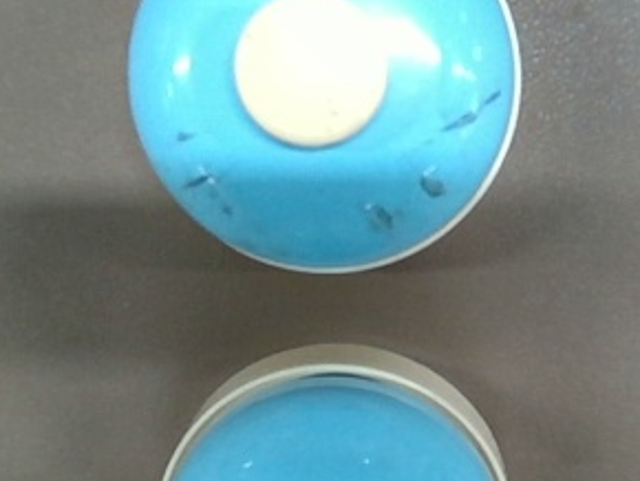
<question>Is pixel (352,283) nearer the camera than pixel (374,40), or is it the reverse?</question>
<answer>Pixel (374,40).</answer>
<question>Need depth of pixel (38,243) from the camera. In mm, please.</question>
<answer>About 159 millimetres.</answer>
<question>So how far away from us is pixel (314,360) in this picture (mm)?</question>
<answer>About 153 millimetres.</answer>
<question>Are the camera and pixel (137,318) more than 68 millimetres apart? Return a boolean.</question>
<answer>True</answer>
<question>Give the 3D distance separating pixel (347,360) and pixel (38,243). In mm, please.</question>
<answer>About 60 millimetres.</answer>
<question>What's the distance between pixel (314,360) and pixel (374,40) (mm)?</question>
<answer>About 64 millimetres.</answer>
